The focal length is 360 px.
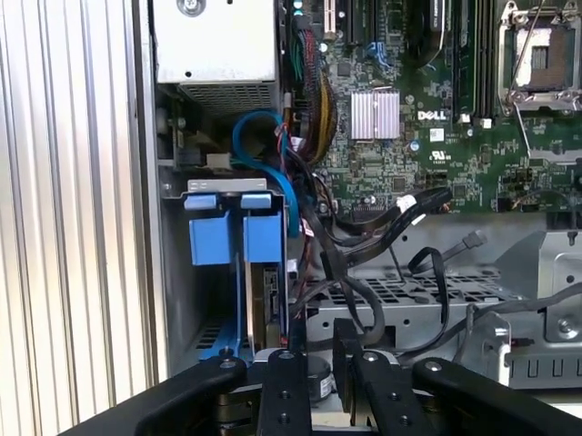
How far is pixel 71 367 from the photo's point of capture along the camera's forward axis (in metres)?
0.373

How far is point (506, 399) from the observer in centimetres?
9.0

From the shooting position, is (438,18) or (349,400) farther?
(438,18)

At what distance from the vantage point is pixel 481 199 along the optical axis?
1.117 feet

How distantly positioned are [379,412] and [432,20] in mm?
273

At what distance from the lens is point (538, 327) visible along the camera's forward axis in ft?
0.873

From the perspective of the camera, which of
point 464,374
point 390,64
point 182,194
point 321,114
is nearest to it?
point 464,374

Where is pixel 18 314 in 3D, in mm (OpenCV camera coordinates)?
(-281, 95, 365)

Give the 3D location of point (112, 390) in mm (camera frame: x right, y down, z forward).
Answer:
(-190, 178, 377)

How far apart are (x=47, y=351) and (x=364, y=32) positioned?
446mm

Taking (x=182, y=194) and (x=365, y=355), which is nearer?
(x=365, y=355)

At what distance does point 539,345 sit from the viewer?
0.267 meters

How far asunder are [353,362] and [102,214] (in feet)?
1.054

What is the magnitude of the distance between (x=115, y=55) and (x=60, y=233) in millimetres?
183

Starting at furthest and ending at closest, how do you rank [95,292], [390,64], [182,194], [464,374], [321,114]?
1. [95,292]
2. [390,64]
3. [321,114]
4. [182,194]
5. [464,374]

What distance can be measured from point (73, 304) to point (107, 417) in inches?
13.31

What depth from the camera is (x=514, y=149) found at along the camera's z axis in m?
0.336

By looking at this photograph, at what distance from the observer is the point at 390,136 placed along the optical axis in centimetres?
32.5

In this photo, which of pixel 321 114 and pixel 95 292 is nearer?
pixel 321 114

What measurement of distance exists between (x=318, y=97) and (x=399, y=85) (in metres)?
0.117

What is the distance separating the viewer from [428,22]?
263mm

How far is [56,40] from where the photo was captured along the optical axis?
1.107 ft

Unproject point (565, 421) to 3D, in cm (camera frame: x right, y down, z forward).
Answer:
(5.9, 4.3, 7.7)
